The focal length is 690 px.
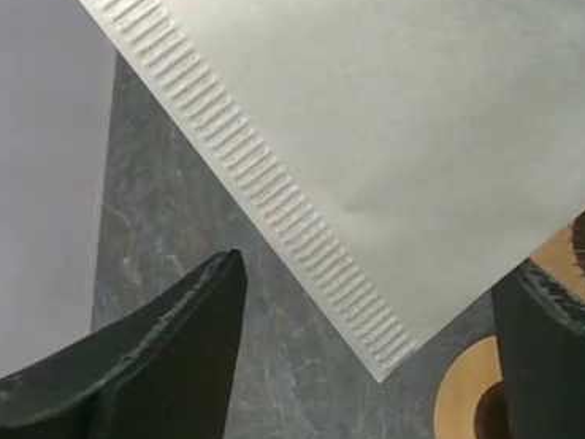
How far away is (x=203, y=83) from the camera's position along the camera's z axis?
10.0 centimetres

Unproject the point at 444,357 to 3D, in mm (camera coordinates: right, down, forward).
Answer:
(112, 100, 494)

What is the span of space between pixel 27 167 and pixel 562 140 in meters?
0.66

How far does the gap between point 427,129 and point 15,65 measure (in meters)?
0.66

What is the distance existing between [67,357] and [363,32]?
59 millimetres

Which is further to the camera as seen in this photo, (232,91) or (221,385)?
(221,385)

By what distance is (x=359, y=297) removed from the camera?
0.374ft

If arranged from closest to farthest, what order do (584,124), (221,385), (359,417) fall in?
(584,124) < (221,385) < (359,417)

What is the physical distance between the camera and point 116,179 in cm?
74.0

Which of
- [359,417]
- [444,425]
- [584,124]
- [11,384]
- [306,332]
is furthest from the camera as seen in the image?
[306,332]

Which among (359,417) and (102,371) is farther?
(359,417)

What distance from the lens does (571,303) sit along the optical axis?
0.350 ft

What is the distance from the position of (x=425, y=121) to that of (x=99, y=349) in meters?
0.06

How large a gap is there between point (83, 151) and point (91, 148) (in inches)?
0.48

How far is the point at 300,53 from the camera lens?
0.325 feet

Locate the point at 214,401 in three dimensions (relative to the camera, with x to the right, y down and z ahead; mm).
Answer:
(-13, 32, 125)

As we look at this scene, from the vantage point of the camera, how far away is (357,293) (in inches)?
4.48

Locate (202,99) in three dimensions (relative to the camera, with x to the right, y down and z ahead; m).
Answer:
(-0.013, -0.018, 0.101)

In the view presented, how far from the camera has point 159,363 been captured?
0.303 feet

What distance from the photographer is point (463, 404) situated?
1.493 feet

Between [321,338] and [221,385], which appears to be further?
[321,338]

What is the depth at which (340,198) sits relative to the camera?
0.11 metres
